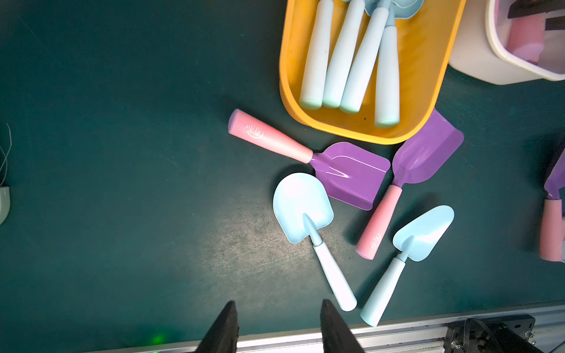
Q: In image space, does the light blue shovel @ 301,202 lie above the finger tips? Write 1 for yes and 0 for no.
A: 1
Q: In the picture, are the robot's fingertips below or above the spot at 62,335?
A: above
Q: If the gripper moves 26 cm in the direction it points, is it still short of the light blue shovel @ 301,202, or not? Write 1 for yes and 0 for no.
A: 0
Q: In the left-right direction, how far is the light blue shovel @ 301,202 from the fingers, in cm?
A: 2.8 right
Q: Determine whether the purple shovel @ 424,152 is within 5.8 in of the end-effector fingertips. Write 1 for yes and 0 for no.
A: 0
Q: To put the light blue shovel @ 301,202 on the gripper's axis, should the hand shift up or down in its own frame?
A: down
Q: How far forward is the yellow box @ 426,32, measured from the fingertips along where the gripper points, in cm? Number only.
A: 19.8
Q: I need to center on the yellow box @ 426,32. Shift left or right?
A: right
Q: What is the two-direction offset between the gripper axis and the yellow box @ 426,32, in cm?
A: 15.9 right, then 13.0 up
